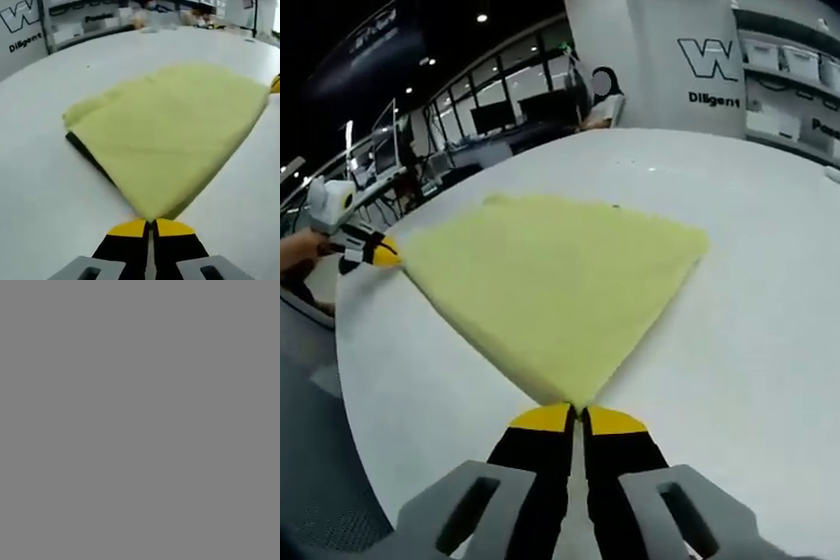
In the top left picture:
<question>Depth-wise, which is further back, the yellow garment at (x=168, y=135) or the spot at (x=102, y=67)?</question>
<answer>spot at (x=102, y=67)</answer>
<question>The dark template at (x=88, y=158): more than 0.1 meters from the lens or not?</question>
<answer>yes</answer>
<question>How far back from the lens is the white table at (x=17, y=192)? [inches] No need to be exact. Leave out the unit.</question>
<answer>6</answer>
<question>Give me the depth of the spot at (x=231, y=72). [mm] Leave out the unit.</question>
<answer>325</answer>
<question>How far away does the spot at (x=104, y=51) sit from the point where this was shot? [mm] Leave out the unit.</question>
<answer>546</answer>
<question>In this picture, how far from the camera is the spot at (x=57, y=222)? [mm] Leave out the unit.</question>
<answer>128</answer>
